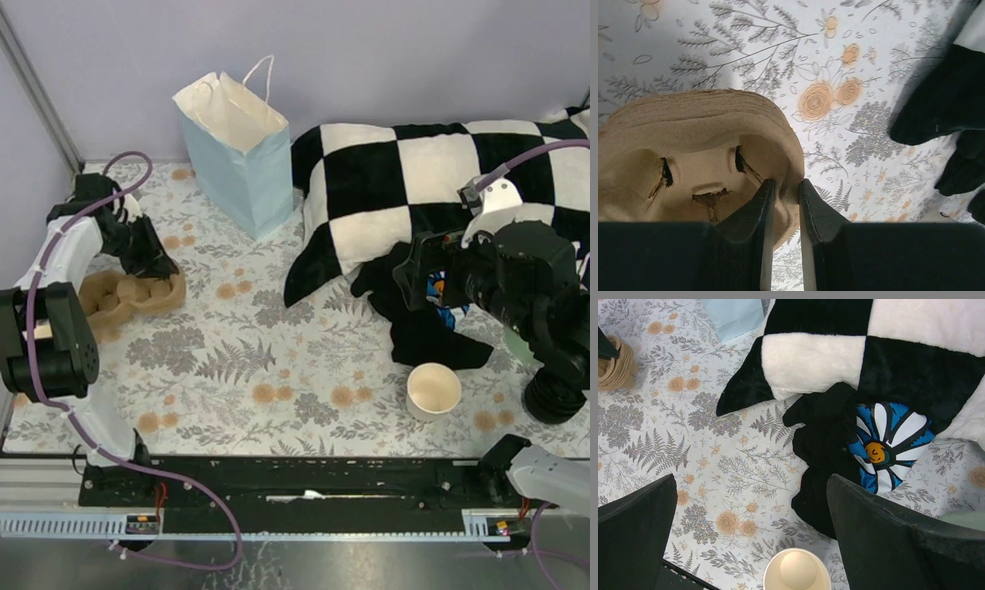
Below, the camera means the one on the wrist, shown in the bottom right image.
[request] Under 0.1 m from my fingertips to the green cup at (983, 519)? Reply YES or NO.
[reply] NO.
